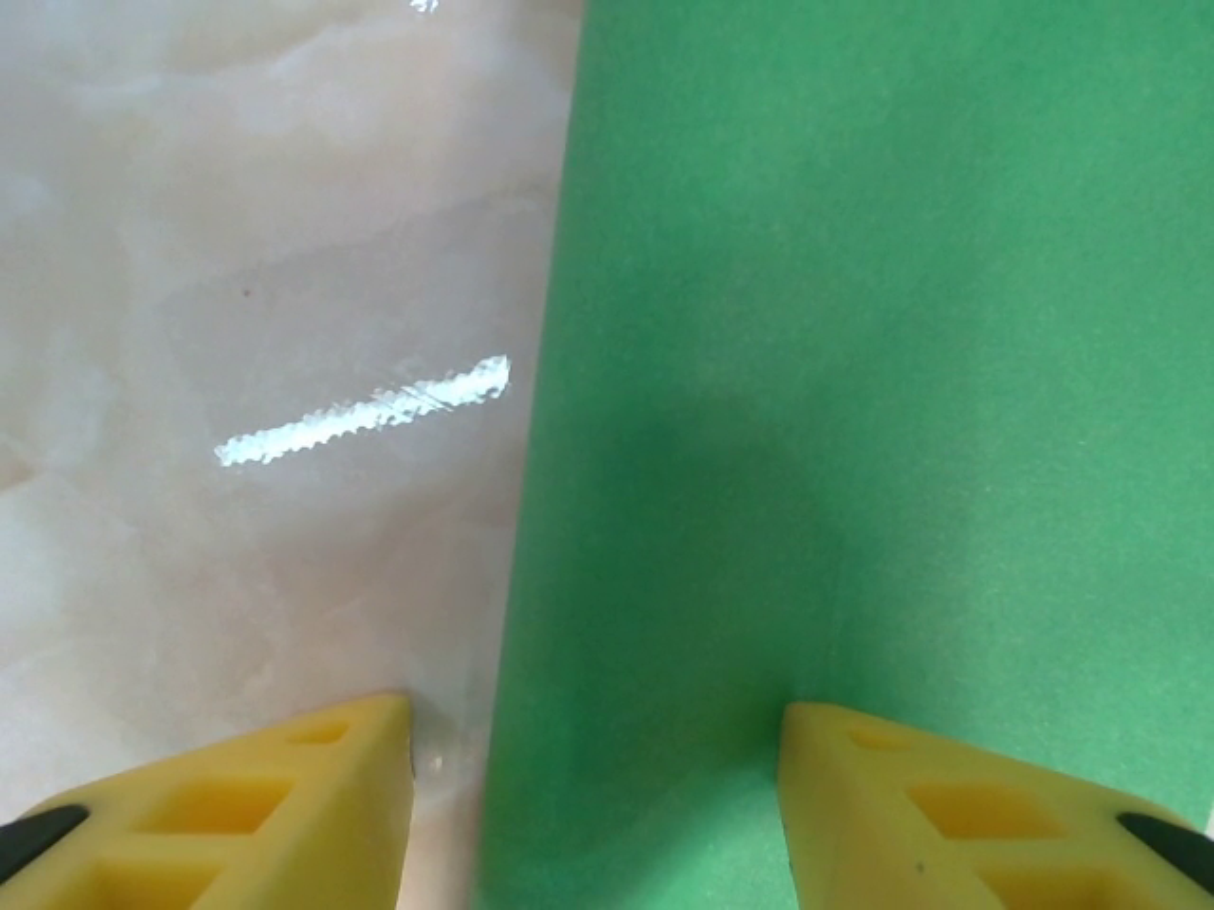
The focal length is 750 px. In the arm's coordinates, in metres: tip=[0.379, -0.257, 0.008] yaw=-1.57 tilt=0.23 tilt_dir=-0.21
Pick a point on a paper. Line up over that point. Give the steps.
Paper: at (854, 380)
Going straight down, the gripper lands at: (601, 733)
Offset right in the image ≈ 0.027 m
Offset up in the image ≈ 0.045 m
Image right, in the arm's axes = (cos(yaw), sin(yaw)) = (cos(-1.57), sin(-1.57)) = (0.001, -1.000)
Image up, in the arm's axes = (-sin(yaw), cos(yaw)) = (1.000, 0.001)
Move = offset right × image right + offset up × image up = 0.027 × (0.001, -1.000) + 0.045 × (1.000, 0.001) = (0.045, -0.027) m
New position = tip + move = (0.379, -0.257) + (0.045, -0.027) = (0.424, -0.284) m
Length of the move = √(0.045² + (-0.027)²) = 0.052 m
Lined up before moving (within 0.02 m)? 0.052 ≥ 0.02, so no
